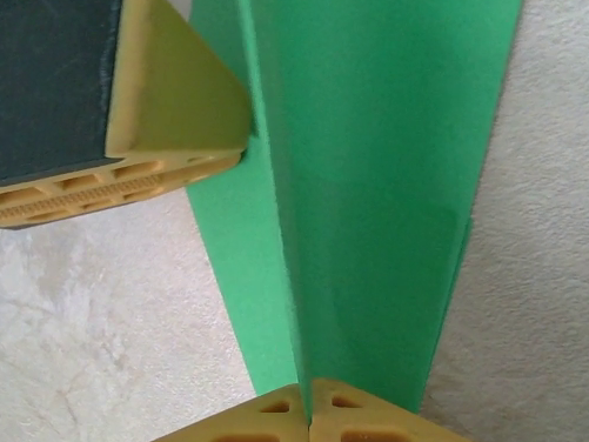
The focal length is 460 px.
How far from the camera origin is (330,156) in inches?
4.09

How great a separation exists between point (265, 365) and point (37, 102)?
7.7 cm

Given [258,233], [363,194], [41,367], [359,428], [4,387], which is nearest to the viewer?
[359,428]

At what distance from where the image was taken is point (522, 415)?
0.261ft

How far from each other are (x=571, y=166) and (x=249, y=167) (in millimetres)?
73

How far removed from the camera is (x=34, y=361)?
0.204 m

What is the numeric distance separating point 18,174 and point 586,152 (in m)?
0.094

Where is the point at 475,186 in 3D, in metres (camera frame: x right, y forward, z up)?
(0.034, 0.085, 0.006)

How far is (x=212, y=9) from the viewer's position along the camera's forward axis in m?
0.135

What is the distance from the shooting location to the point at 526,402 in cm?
7.9

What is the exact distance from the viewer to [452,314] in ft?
0.290

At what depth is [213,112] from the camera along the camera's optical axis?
0.102 meters

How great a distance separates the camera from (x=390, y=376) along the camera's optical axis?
9.3 centimetres

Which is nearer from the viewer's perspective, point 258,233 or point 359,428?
point 359,428

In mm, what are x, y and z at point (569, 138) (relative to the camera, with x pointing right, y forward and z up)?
(47, 77, 14)

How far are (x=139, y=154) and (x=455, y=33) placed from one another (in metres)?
0.063

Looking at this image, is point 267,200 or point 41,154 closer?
point 41,154

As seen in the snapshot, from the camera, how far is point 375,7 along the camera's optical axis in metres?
0.098

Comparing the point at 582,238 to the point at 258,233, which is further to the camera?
the point at 258,233

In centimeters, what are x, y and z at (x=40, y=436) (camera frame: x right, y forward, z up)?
(-10.9, 19.8, -9.3)

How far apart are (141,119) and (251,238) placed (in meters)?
0.046

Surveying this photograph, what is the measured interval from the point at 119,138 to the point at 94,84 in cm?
1.0

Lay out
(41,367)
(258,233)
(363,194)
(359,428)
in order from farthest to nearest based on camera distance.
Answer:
(41,367) > (258,233) > (363,194) > (359,428)
